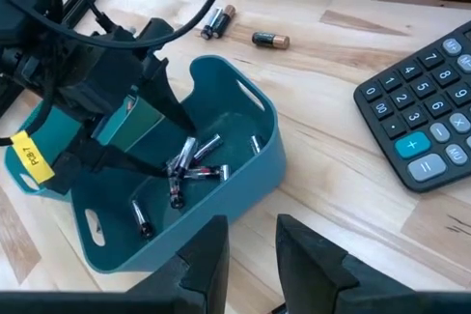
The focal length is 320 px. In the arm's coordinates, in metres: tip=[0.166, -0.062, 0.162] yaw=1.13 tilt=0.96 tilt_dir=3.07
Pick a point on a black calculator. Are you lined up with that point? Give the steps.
Black calculator: at (442, 104)
Spot straight below the gripper: (334, 296)
Error right in the image ≈ 0.108 m
Error up in the image ≈ 0.130 m
Image right, in the arm's axes = (cos(yaw), sin(yaw)) = (cos(1.13), sin(1.13)) = (0.427, 0.904)
Image up, in the arm's axes = (-sin(yaw), cos(yaw)) = (-0.904, 0.427)
Move = error right * image right + error up * image up = 0.108 * (0.427, 0.904) + 0.130 * (-0.904, 0.427) = (-0.071, 0.153) m
New position = tip + move = (0.166, -0.062) + (-0.071, 0.153) = (0.095, 0.091) m
Distance to move = sqrt((-0.071)^2 + 0.153^2) = 0.169 m
Lined up (within 0.02 m)? 0.169 >= 0.02, so no
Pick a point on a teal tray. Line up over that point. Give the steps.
Teal tray: at (232, 111)
Spot straight below the gripper: (334, 296)
Error right in the image ≈ -0.074 m
Error up in the image ≈ 0.199 m
Image right, in the arm's axes = (cos(yaw), sin(yaw)) = (cos(1.13), sin(1.13)) = (0.427, 0.904)
Image up, in the arm's axes = (-sin(yaw), cos(yaw)) = (-0.904, 0.427)
Move = error right * image right + error up * image up = -0.074 * (0.427, 0.904) + 0.199 * (-0.904, 0.427) = (-0.211, 0.018) m
New position = tip + move = (0.166, -0.062) + (-0.211, 0.018) = (-0.045, -0.044) m
Distance to move = sqrt((-0.211)^2 + 0.018^2) = 0.212 m
Already lined up (within 0.02 m)? 0.212 >= 0.02, so no
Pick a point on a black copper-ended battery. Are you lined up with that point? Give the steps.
Black copper-ended battery: at (264, 39)
Spot straight below the gripper: (334, 296)
Error right in the image ≈ -0.028 m
Error up in the image ≈ 0.293 m
Image right, in the arm's axes = (cos(yaw), sin(yaw)) = (cos(1.13), sin(1.13)) = (0.427, 0.904)
Image up, in the arm's axes = (-sin(yaw), cos(yaw)) = (-0.904, 0.427)
Move = error right * image right + error up * image up = -0.028 * (0.427, 0.904) + 0.293 * (-0.904, 0.427) = (-0.277, 0.100) m
New position = tip + move = (0.166, -0.062) + (-0.277, 0.100) = (-0.111, 0.038) m
Distance to move = sqrt((-0.277)^2 + 0.100^2) = 0.294 m
Lined up (within 0.02 m)? 0.294 >= 0.02, so no
